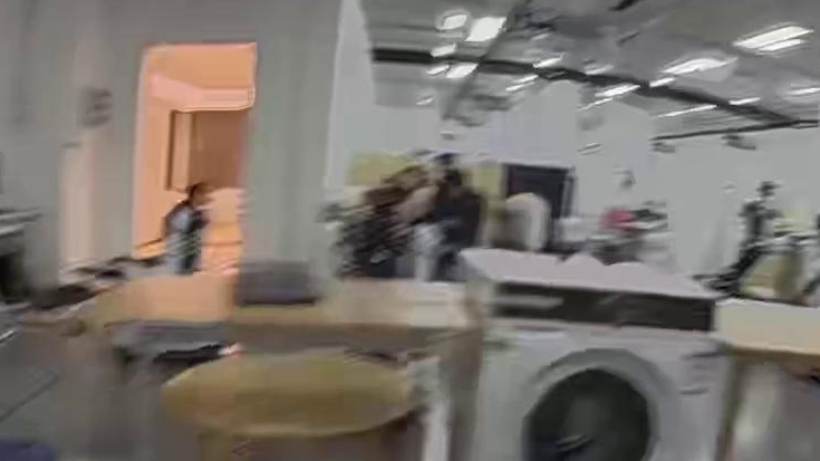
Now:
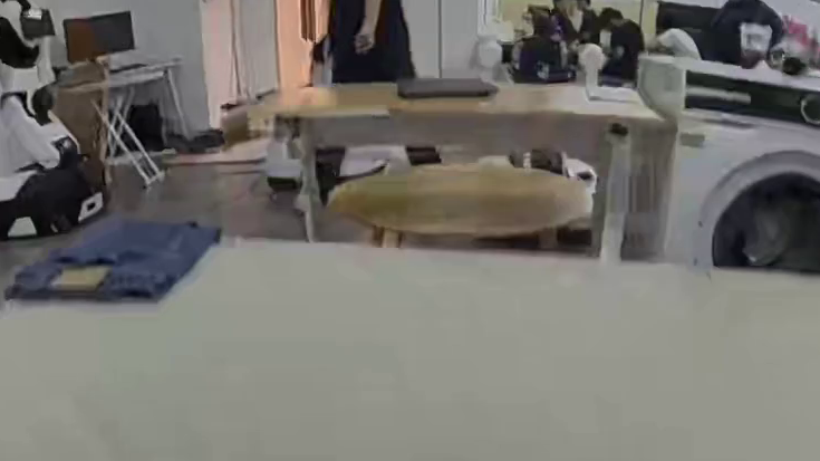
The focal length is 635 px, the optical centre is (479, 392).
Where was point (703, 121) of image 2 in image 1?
[513, 328]
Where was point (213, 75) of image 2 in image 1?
[70, 228]
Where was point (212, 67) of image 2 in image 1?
[70, 220]
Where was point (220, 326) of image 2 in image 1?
out of view
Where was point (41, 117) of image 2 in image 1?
out of view
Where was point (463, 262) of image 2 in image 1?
out of view
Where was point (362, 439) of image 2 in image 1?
out of view
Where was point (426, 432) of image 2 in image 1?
out of view
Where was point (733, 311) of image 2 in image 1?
out of view
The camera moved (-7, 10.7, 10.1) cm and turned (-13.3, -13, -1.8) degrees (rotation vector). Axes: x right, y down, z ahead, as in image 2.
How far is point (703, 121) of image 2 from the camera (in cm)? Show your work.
Same point in image 1: (513, 328)
Lens distortion: too large to triangulate
Estimated depth: about 119.4 cm
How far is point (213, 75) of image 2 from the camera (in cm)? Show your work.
Same point in image 1: (70, 228)
Lens distortion: too large to triangulate
Estimated depth: about 506.5 cm
